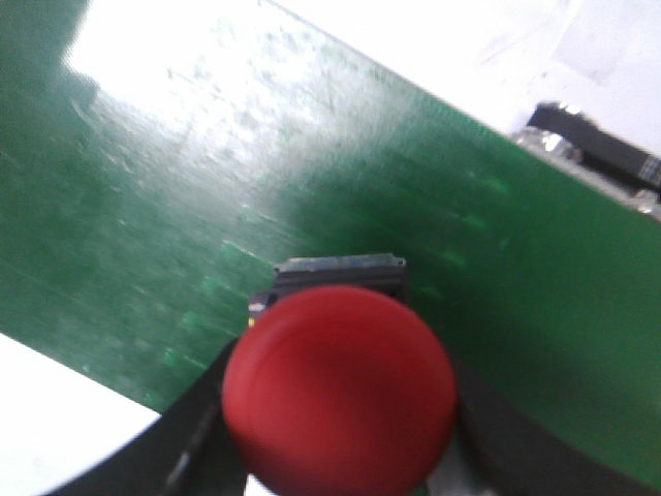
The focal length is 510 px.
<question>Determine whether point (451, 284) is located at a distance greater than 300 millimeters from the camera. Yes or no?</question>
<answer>No.</answer>
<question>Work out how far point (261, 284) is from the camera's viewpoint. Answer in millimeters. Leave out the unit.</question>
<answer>186</answer>
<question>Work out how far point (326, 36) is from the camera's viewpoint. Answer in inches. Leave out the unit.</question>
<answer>7</answer>
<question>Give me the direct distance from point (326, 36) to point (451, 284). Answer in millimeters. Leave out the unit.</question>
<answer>98</answer>
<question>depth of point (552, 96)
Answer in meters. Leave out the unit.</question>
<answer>0.25</answer>
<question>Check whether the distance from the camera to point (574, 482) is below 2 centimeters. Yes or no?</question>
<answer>No.</answer>
